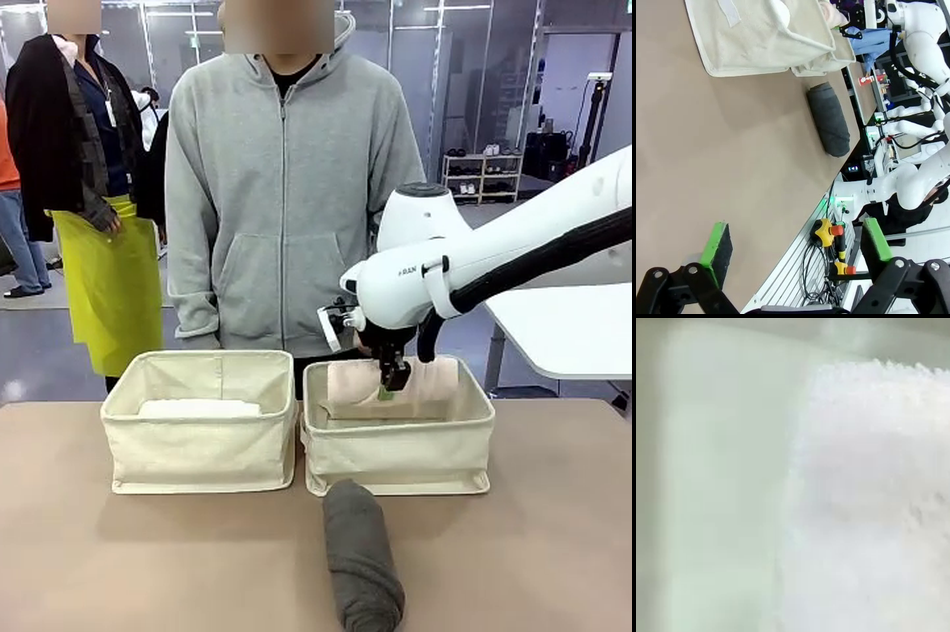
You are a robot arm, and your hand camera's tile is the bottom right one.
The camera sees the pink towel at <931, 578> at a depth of 85 mm.
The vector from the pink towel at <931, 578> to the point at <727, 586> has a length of 166 mm.
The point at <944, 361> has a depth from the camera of 214 mm.
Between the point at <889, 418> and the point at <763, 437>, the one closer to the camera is the point at <889, 418>.
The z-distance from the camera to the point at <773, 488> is 232 mm.
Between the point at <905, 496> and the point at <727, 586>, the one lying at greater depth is the point at <727, 586>.
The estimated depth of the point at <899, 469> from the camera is 84 mm.
